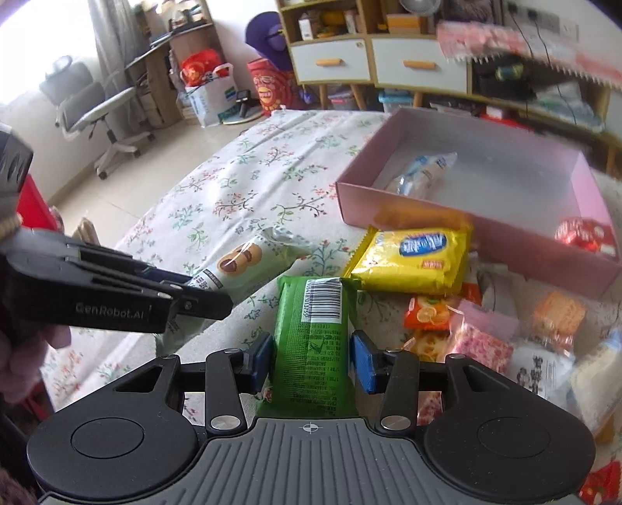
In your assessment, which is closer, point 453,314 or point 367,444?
point 367,444

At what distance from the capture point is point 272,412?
107 millimetres

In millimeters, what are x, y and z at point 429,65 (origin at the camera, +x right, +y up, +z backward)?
(423, 729, -794)

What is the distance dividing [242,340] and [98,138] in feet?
7.981

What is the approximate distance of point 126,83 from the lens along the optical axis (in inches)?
67.91

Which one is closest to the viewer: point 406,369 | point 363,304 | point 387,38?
point 406,369

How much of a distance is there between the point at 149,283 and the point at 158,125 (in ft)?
8.520

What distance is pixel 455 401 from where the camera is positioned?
63 mm

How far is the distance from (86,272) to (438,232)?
211mm

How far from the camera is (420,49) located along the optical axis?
76.5 centimetres

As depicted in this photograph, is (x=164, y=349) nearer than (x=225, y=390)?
No

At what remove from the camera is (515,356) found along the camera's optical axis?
0.137 meters

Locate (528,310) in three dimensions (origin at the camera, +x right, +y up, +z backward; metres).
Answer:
(0.161, -0.031, -0.170)

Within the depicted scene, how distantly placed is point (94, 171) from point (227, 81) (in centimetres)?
136.4

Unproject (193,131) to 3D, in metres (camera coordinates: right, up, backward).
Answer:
(-0.798, 0.925, -1.696)

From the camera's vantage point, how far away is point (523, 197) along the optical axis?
0.799ft

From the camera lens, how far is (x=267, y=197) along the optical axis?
0.319 metres

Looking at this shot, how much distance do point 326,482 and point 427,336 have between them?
0.143 meters

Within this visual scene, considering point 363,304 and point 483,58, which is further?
point 483,58

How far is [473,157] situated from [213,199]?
32.8 cm

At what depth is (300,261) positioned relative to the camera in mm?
239

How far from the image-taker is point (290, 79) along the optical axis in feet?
4.171

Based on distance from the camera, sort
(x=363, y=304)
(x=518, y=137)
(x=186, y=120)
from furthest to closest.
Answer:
1. (x=186, y=120)
2. (x=518, y=137)
3. (x=363, y=304)
